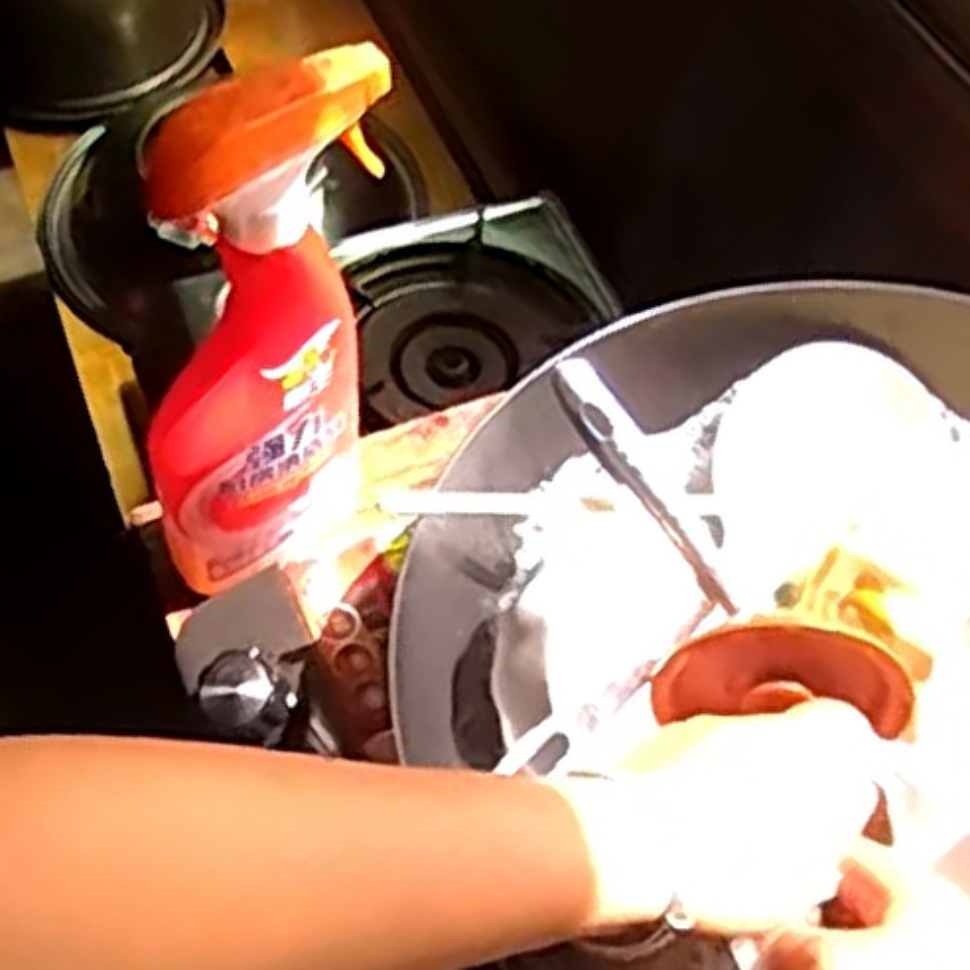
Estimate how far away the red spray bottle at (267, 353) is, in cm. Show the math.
Edges: (267, 64), (224, 589)
Physical size ≈ 21.2 cm
Size in pixels = √((267 − 224)² + (589 − 64)²) = 527 px
Focal length ≈ 1380 px
Depth = focal length × physical size / size in pixels = 1380 × 21.2 / 527 = 55.5 cm
